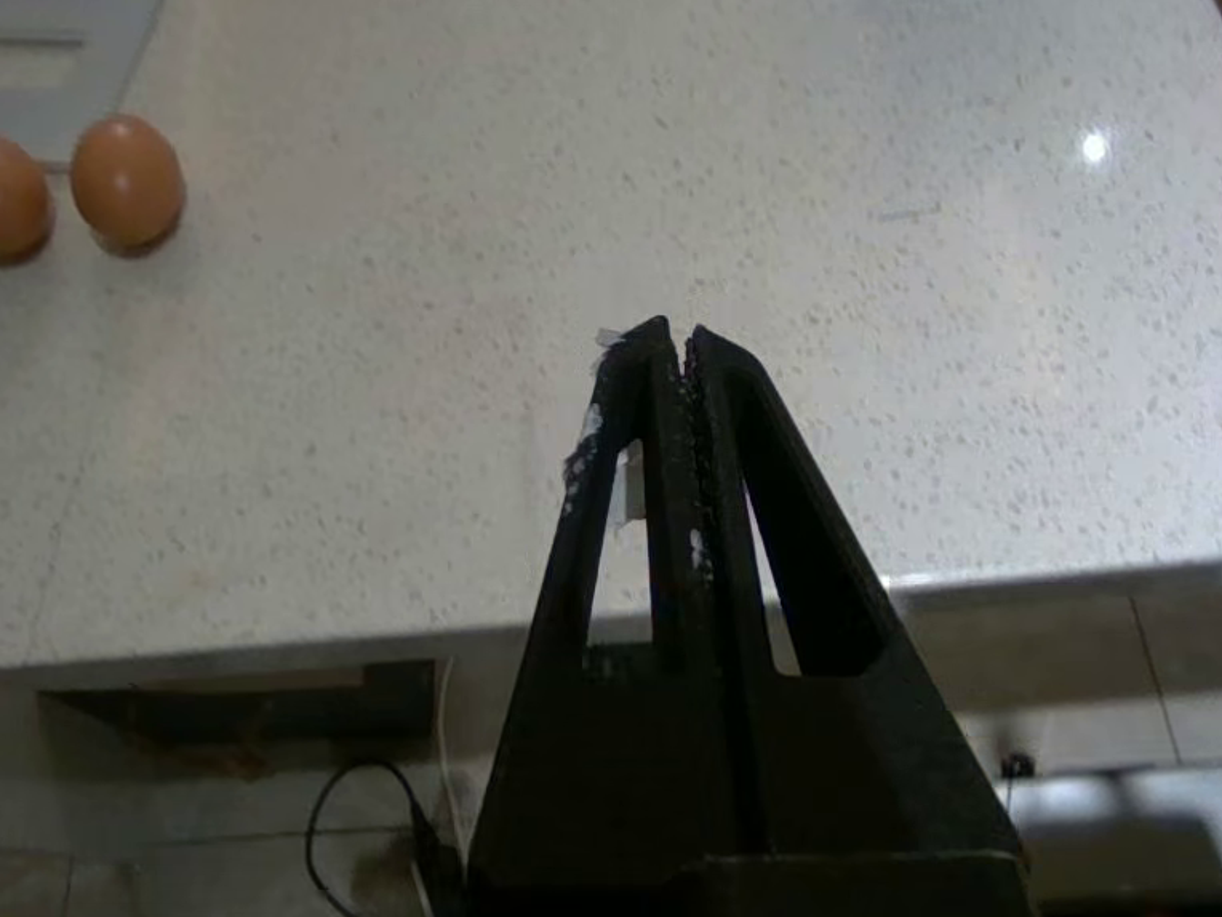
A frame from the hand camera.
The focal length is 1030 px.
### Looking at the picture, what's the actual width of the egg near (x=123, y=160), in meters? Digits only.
0.046

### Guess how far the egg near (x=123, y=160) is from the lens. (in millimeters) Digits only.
438

